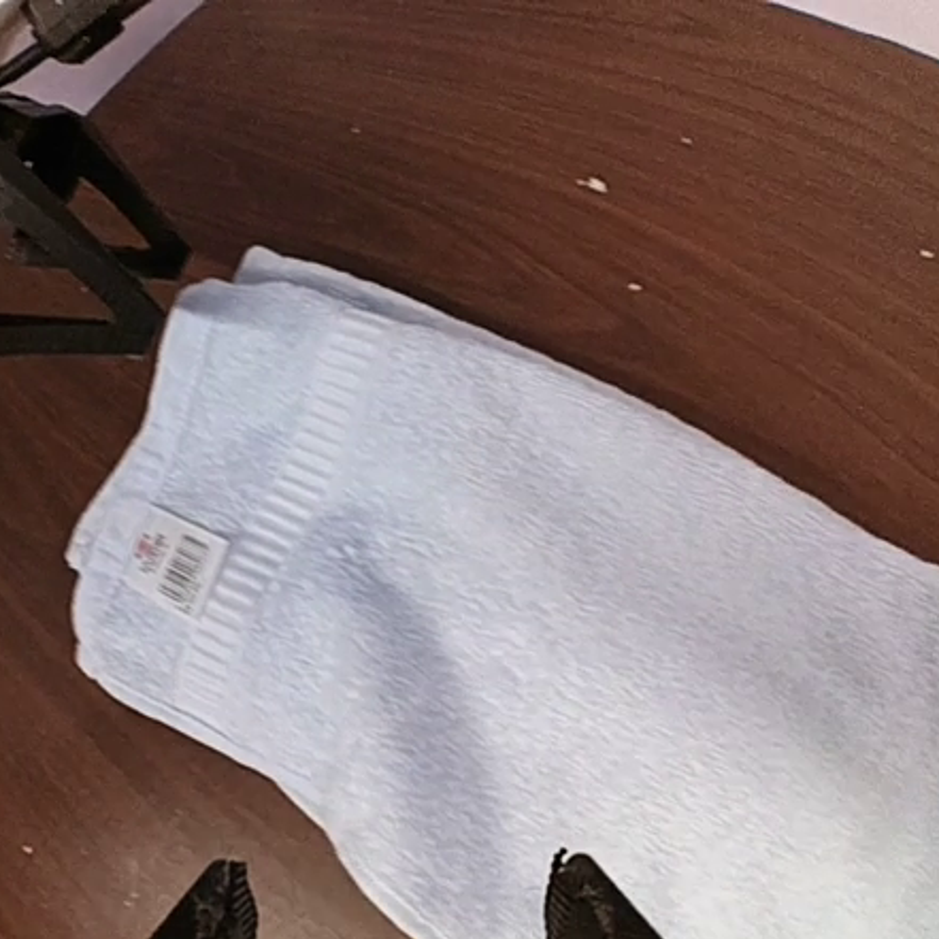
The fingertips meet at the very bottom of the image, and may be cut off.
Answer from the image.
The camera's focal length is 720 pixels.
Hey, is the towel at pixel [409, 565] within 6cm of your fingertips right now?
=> No
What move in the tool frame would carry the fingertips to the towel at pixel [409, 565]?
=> Right by 0.4cm, down by 2.0cm, forward by 13.7cm
